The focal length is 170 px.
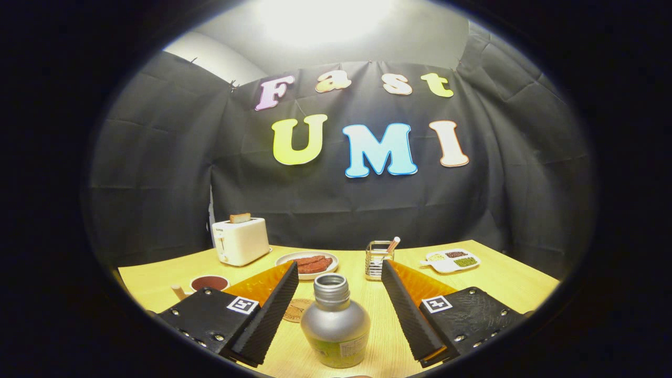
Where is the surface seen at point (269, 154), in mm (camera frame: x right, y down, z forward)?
(-373, -249, 832)

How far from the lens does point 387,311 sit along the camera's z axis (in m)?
0.253

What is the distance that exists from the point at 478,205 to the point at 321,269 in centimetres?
79.6

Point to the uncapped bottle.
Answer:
[335,328]

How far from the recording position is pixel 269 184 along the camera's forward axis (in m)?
0.822

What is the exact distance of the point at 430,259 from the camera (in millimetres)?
455

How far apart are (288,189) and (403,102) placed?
805mm

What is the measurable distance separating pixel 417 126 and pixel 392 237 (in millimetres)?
632

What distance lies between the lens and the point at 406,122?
745mm

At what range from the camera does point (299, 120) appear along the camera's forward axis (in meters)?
0.824

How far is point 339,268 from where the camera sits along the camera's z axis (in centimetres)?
48.9

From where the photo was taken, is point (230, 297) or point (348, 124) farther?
point (348, 124)

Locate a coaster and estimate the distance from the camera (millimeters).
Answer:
[297,310], 245 millimeters

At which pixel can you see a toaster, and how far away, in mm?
(240,240), 466 mm

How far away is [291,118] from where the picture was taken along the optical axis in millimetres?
832

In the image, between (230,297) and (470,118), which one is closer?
(230,297)

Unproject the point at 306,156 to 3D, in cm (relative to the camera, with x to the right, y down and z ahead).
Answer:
(-16.1, -21.7, 80.1)

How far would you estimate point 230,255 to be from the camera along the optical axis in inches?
17.35

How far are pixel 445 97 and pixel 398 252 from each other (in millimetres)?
1013

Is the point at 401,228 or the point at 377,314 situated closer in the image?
the point at 377,314

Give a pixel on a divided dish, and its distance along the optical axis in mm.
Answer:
(451, 260), 415 mm
